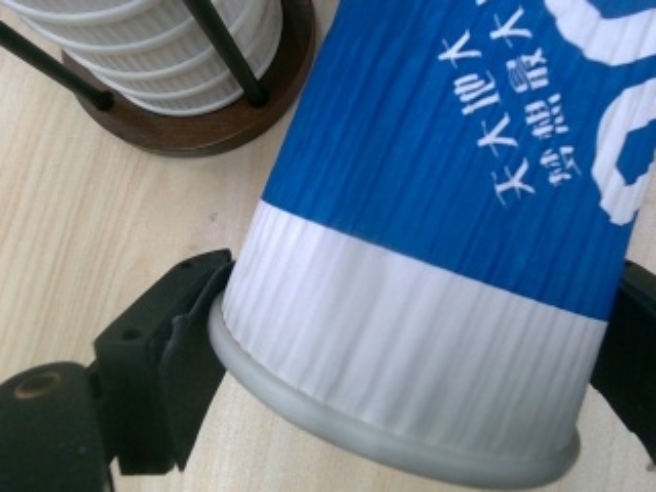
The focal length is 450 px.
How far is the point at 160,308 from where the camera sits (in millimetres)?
71

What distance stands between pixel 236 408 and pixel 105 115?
0.130m

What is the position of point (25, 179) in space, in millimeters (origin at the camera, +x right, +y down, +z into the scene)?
(-130, -29, 200)

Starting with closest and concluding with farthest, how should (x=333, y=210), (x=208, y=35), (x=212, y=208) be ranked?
(x=333, y=210)
(x=208, y=35)
(x=212, y=208)

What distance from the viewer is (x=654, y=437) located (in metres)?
0.062

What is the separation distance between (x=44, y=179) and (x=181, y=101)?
0.251ft

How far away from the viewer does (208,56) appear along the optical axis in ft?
0.490

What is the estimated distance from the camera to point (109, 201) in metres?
0.194

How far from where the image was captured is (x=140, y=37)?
134 mm

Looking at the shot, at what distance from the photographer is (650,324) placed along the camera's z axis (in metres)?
0.060

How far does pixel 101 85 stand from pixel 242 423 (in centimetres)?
14.7

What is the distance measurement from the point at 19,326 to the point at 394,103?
0.657 feet

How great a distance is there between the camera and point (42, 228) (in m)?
0.196

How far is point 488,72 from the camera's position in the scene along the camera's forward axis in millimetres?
49

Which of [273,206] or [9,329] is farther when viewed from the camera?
[9,329]

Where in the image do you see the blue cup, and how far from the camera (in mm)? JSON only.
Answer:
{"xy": [456, 206], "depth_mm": 50}

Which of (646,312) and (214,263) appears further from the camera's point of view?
(214,263)

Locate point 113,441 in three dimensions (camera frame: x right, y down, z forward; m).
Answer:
(-0.031, 0.028, 0.066)
